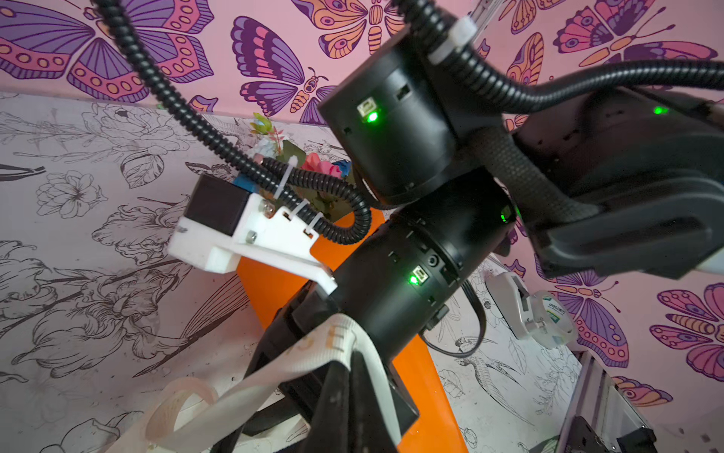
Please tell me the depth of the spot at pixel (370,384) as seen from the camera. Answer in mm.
75 millimetres

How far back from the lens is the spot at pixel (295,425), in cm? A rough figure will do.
26 centimetres

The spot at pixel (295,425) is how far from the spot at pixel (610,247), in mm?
287 millimetres

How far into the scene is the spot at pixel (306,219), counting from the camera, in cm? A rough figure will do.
13 centimetres

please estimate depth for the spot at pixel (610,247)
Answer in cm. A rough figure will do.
9 centimetres

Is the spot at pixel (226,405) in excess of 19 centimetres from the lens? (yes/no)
No

